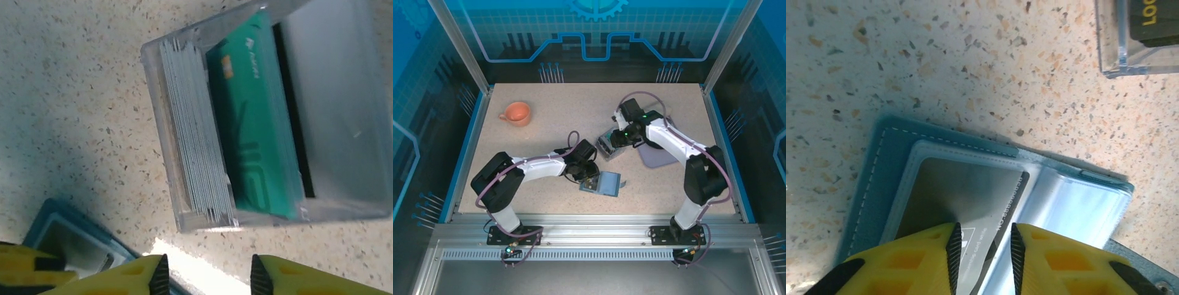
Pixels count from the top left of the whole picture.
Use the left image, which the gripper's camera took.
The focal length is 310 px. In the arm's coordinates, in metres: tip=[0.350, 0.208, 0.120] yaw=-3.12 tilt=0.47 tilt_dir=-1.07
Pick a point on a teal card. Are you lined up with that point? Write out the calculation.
Teal card: pixel (255, 121)
Where the gripper would land: (235, 223)
Gap right in the image: about 0.009 m
Gap up in the image: about 0.048 m
Image right, in the arm's axes = (cos(yaw), sin(yaw)) = (cos(-3.12), sin(-3.12)) = (-1.000, -0.022)
Image up, in the arm's axes = (-sin(yaw), cos(yaw)) = (0.022, -1.000)
Move = gap right * image right + gap up * image up = 0.009 * (-1.000, -0.022) + 0.048 * (0.022, -1.000) = (-0.008, -0.048) m
Goal = tip + move = (0.350, 0.208) + (-0.008, -0.048) = (0.342, 0.160) m
Distance to move = sqrt((-0.008)^2 + (-0.048)^2) = 0.049 m
Lined up (within 0.02 m)? 0.049 >= 0.02, so no
